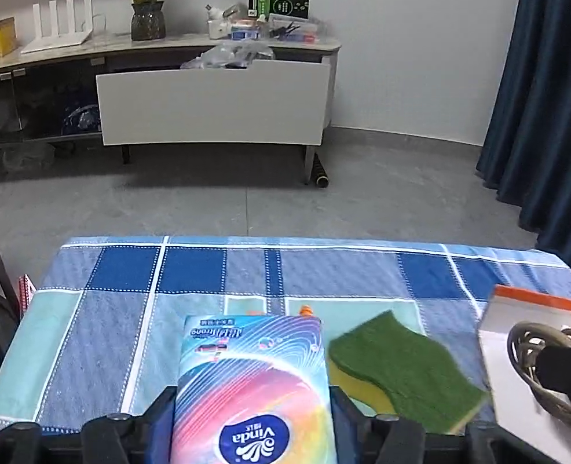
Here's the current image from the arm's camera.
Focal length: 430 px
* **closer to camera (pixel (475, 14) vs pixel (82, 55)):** pixel (82, 55)
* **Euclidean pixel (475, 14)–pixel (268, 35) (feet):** 2.8
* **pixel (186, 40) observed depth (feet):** 3.8
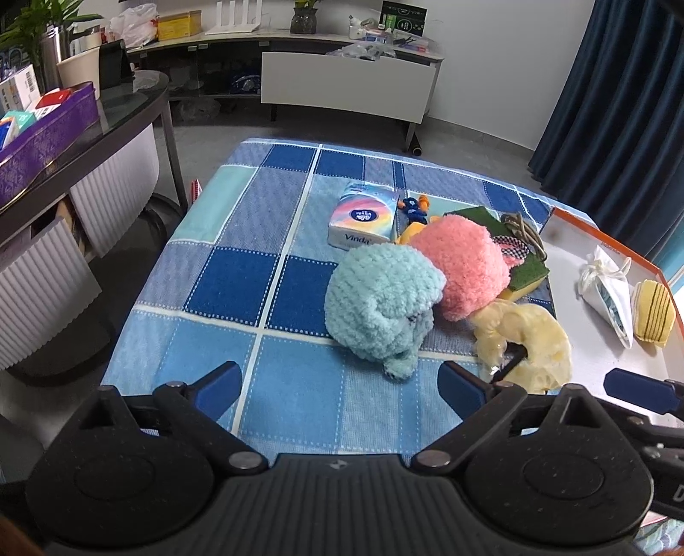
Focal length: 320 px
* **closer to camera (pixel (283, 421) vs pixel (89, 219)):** pixel (283, 421)
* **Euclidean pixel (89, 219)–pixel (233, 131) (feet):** 3.5
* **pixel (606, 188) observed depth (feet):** 3.0
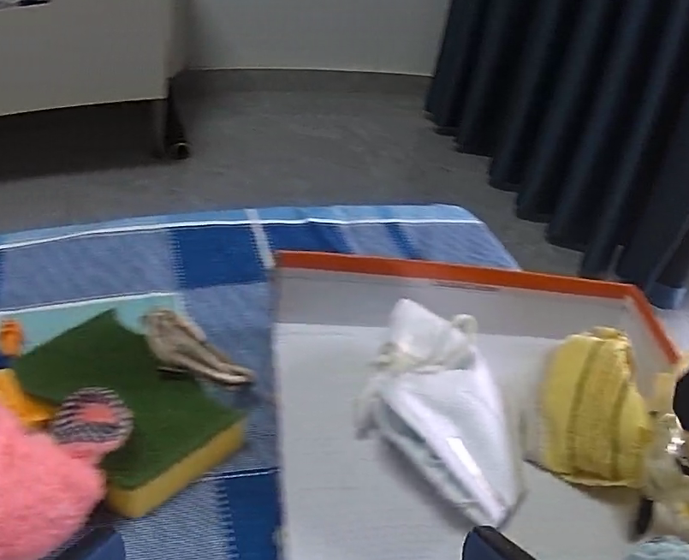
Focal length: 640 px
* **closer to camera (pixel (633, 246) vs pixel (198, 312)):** pixel (198, 312)
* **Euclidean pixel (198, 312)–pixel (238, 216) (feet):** 0.4
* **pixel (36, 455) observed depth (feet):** 0.7
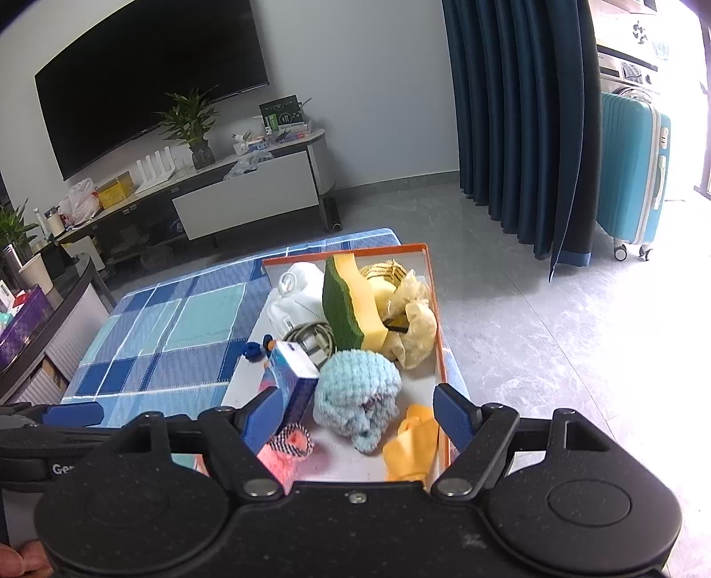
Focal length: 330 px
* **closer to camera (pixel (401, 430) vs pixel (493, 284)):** pixel (401, 430)
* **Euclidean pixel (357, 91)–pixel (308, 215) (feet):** 2.4
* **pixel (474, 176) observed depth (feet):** 4.7
